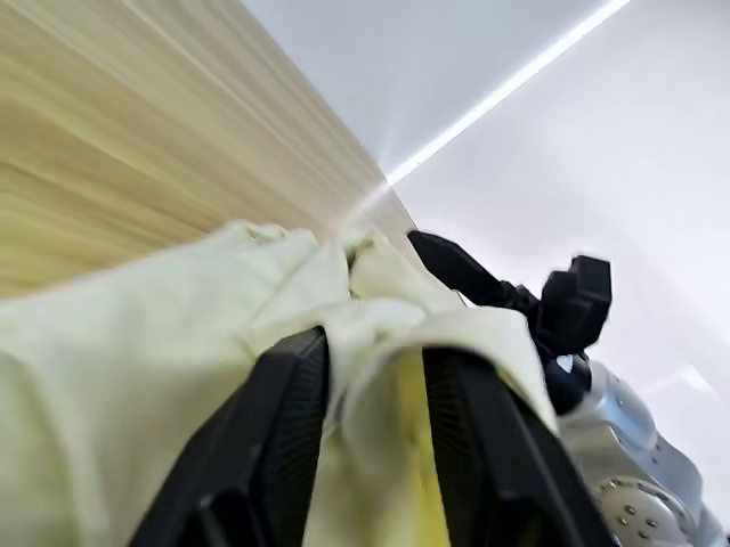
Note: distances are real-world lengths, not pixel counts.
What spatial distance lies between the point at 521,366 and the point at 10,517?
0.126 meters

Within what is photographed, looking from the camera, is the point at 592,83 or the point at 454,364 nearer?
the point at 454,364

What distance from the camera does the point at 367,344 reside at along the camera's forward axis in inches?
3.39

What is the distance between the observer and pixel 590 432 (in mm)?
238

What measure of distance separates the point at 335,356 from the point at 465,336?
0.030 metres

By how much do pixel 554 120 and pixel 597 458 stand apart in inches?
32.37

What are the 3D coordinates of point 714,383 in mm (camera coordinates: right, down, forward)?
(677, 173, 671)

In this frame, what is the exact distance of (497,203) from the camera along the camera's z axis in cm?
84.4

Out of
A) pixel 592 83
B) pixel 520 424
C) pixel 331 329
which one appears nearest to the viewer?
pixel 520 424

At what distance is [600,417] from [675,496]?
0.202 feet

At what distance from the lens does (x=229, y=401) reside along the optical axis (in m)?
0.063

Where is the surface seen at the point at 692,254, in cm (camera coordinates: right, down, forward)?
(66.5, -8.5, 70.9)

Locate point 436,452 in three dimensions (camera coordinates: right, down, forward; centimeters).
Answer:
(1.4, 3.4, 7.4)

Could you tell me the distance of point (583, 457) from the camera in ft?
0.788

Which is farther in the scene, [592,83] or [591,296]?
[592,83]

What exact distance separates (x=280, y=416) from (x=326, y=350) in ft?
0.076

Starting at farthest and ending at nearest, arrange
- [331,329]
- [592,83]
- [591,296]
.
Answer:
[592,83], [591,296], [331,329]

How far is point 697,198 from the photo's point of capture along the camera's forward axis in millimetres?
711

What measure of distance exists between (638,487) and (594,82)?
2.936 feet

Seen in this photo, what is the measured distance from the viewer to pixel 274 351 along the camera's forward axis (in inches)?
2.85

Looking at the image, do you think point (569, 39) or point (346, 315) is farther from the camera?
point (569, 39)

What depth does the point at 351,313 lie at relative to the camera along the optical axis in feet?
0.307

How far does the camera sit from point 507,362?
0.068m
